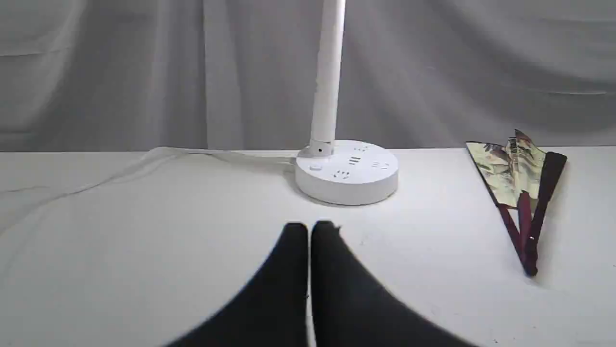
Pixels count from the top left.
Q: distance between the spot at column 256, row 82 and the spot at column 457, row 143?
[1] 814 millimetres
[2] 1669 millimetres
1
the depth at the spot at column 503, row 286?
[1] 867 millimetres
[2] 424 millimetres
2
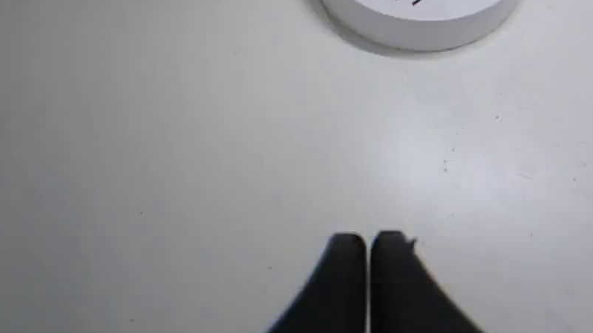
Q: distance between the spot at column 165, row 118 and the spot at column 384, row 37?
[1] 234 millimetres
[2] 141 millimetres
2
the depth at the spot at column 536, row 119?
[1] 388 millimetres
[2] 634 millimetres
1
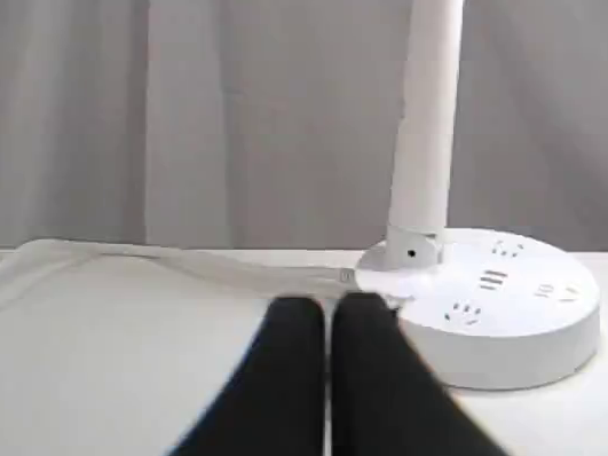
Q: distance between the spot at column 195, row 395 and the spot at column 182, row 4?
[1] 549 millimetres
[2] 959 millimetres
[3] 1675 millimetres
2
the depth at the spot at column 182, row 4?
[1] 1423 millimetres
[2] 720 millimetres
1
